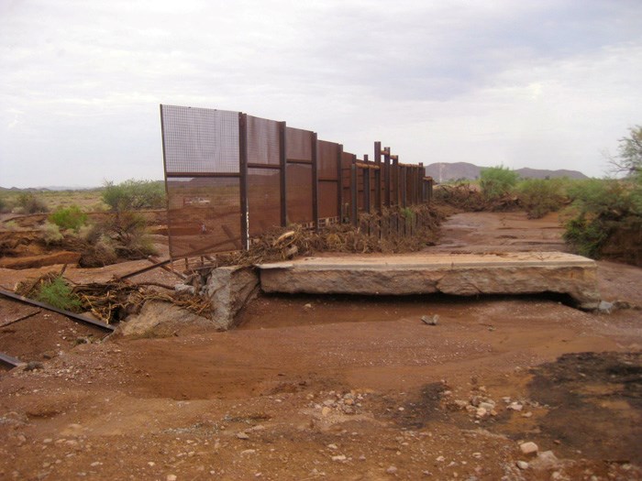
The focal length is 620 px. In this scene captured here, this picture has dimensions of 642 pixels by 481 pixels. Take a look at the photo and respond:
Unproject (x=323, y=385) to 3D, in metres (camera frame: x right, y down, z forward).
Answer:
(0.02, 1.31, 5.63)

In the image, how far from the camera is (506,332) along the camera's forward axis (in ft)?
24.0

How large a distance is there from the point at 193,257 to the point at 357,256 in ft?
8.82

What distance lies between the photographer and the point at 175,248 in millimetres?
7859

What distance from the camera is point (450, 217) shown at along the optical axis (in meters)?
37.1

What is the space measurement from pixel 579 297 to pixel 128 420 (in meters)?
6.17

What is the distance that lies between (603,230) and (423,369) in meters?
12.1

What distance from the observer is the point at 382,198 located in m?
18.7

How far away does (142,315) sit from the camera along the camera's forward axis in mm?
7883

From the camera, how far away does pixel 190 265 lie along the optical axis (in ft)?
28.1

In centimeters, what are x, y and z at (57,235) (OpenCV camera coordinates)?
(-822, -14, 1944)

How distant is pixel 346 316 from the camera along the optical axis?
814cm

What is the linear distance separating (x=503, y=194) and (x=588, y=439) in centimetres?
3983

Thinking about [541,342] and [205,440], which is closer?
[205,440]

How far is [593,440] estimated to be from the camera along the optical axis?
425 cm

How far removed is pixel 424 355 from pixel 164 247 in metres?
15.8

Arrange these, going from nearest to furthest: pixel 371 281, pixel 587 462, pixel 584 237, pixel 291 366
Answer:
pixel 587 462
pixel 291 366
pixel 371 281
pixel 584 237

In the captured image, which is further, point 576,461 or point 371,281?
point 371,281

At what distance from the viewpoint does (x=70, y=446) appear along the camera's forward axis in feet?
14.0

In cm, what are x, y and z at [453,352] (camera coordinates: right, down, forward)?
(139, 117, 654)

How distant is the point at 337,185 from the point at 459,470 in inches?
371

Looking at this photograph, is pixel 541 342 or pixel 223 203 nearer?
pixel 541 342

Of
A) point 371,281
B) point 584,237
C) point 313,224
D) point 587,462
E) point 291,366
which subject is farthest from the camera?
point 584,237
